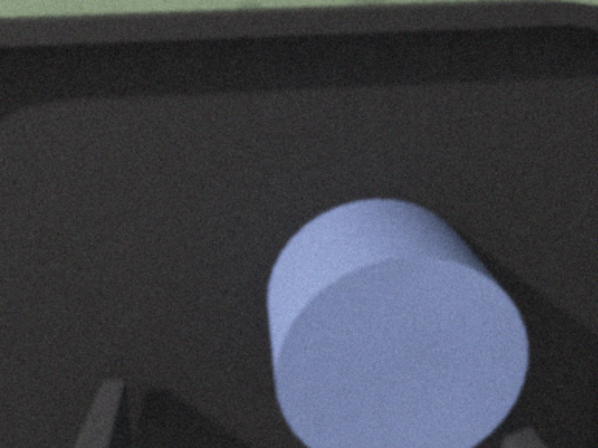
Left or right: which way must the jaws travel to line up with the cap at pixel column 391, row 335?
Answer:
Right
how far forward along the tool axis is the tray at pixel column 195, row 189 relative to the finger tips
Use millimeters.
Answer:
Approx. 11 millimeters
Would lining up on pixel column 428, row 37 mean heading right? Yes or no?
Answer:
Yes
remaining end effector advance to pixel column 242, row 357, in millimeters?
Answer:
Approx. 6 millimeters
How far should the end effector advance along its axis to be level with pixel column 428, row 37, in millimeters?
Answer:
Approx. 16 millimeters
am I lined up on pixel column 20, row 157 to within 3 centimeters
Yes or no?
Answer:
No
